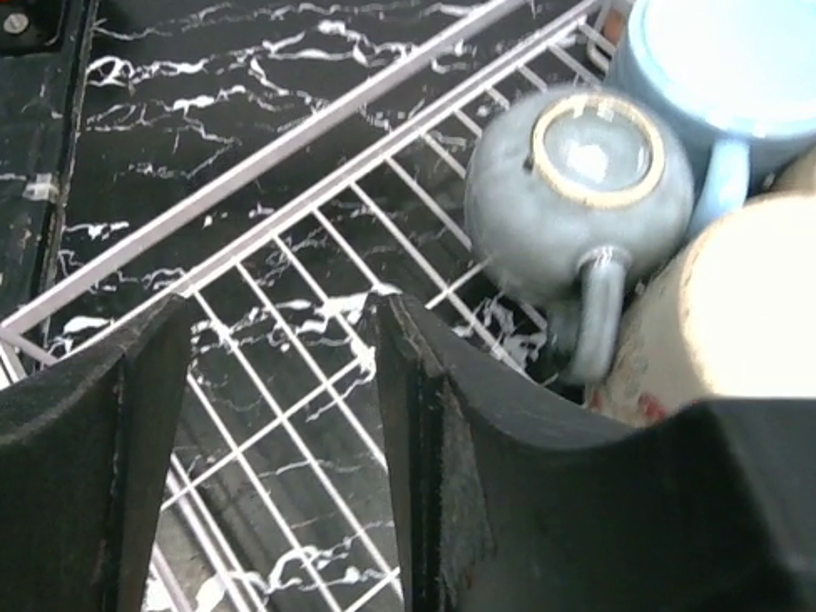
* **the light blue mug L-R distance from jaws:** Right 20 cm.
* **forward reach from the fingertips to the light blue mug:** 16 cm.
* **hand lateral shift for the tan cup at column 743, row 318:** Right 14 cm.
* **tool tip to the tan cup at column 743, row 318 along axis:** 3 cm.
